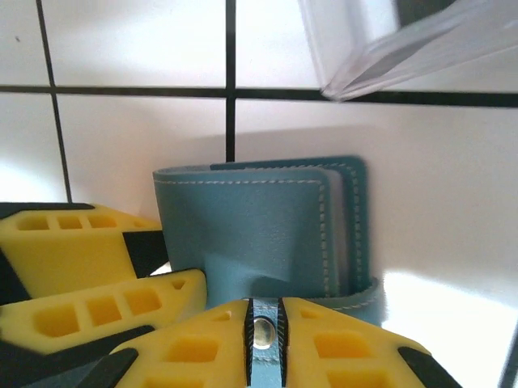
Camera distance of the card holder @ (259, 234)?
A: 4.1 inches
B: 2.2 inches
A
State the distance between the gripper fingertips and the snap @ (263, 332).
0.7 inches
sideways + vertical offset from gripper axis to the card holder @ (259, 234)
0.1 inches left, 0.6 inches up
